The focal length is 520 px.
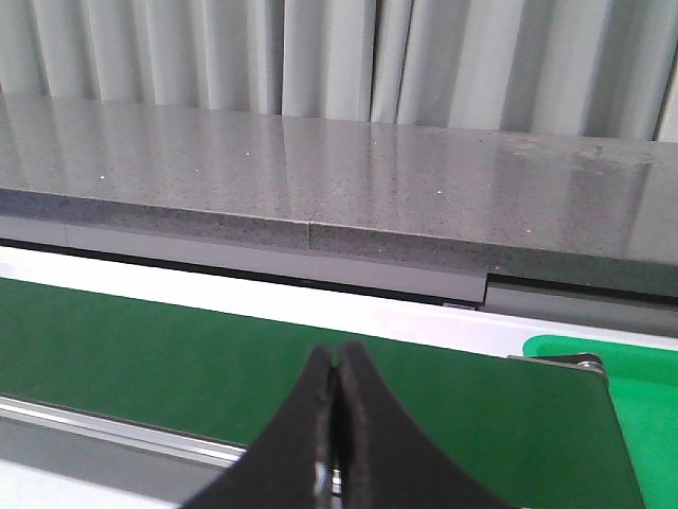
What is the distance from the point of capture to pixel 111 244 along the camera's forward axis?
740 mm

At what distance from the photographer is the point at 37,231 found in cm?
76.2

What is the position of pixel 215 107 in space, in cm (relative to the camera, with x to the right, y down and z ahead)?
(-29.8, -33.3, 129.8)

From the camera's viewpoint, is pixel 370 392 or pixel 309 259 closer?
pixel 370 392

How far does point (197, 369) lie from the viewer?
1.395ft

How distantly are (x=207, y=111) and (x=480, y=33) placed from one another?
64.9 cm

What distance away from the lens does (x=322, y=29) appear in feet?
3.88

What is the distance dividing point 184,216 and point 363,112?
0.64m

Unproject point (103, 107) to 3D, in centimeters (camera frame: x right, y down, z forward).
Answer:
(-56.1, -32.4, 126.9)

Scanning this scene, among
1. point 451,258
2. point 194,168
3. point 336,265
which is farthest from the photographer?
point 194,168

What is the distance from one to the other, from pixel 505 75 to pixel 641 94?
286mm

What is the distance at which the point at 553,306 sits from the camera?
63.8 cm

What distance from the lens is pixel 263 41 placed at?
119.0cm

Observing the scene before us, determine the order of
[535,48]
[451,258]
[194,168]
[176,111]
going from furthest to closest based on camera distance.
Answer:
[176,111]
[535,48]
[194,168]
[451,258]

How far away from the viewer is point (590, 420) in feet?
1.25

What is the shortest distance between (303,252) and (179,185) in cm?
23.1

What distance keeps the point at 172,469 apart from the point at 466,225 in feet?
1.42

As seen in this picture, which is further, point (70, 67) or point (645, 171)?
point (70, 67)

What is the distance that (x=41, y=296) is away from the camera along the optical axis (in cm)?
52.7

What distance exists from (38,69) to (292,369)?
1387 millimetres

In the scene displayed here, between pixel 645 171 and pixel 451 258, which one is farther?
pixel 645 171

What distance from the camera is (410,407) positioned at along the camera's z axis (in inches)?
15.32

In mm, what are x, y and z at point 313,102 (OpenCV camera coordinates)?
(-55, -336, 1256)
